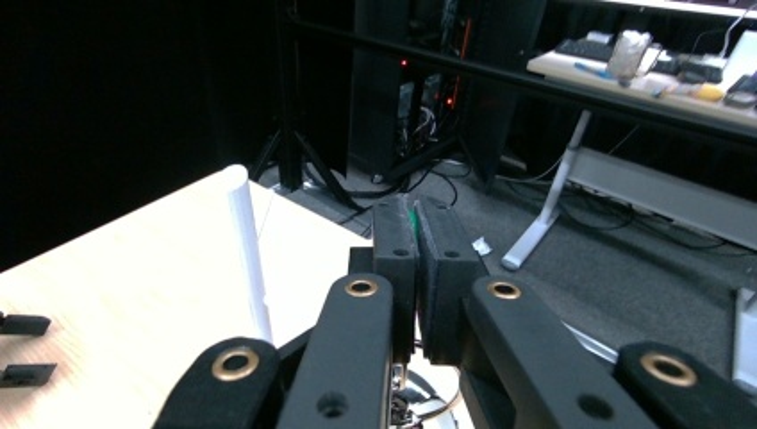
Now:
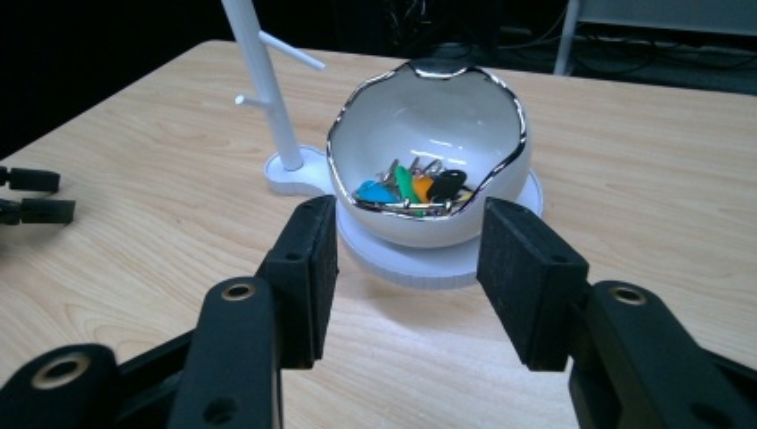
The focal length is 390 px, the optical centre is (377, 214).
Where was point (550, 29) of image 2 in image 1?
[544, 173]
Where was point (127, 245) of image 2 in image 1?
out of view
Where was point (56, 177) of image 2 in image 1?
[46, 323]
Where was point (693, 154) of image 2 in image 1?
out of view
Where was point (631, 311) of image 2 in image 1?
on the gripper
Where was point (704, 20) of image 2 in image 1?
[673, 209]
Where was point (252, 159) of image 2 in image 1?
hidden
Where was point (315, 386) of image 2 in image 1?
out of view
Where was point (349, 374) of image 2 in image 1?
out of view
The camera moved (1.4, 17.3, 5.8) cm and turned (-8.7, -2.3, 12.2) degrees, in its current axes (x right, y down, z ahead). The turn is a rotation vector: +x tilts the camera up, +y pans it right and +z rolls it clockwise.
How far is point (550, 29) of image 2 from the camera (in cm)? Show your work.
Same point in image 1: (544, 173)
Lens distortion: small
With the camera's turn undone = (544, 173) rotated by (8.7, 2.3, -12.2) degrees = (549, 72)
Disparity in y = 72 − 29 = 43 px
Pixels from centre = 72 − 214 = -142 px
Depth = (focal length × move down − pixels from centre × move ahead) / disparity = (390 × 17.3 − (-142) × 5.8) / 43 = (6747 − (-823.6)) / 43 = 7570.6 / 43 = 176.1 cm
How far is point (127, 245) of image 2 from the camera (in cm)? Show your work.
Same point in image 1: out of view, so can't triangulate
Estimated depth ≈ 35.5 cm
